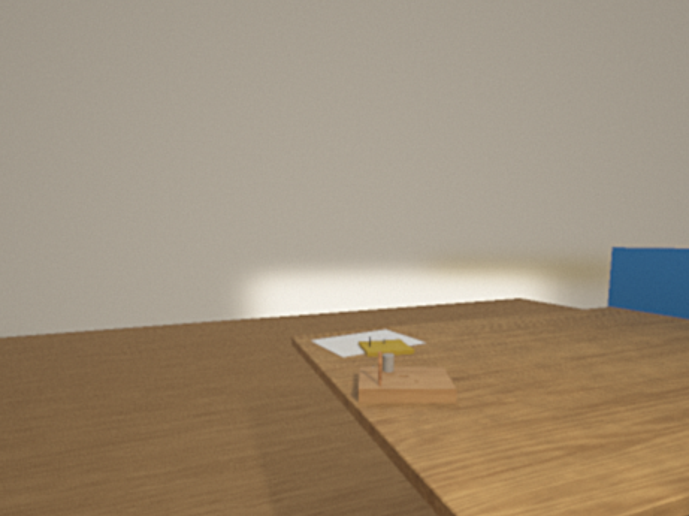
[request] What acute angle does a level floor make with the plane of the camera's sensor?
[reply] Roughly 87°
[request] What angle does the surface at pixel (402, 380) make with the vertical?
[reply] Roughly 90°
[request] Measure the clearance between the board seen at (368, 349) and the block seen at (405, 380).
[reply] Roughly 17 centimeters
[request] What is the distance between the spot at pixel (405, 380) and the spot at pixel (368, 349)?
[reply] Roughly 30 centimeters
